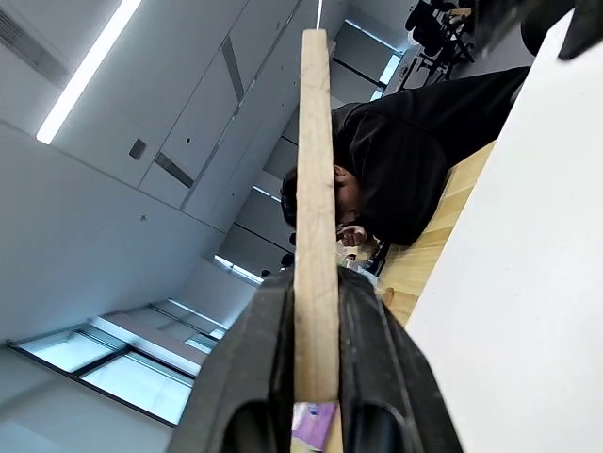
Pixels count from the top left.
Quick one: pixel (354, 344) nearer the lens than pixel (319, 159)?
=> Yep.
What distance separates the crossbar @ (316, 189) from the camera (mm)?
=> 91 millimetres.
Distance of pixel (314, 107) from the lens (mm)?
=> 101 millimetres.
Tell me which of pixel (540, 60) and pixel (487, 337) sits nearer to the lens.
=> Pixel (487, 337).
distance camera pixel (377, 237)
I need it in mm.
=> 760 millimetres.
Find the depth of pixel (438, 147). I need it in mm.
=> 658 millimetres.
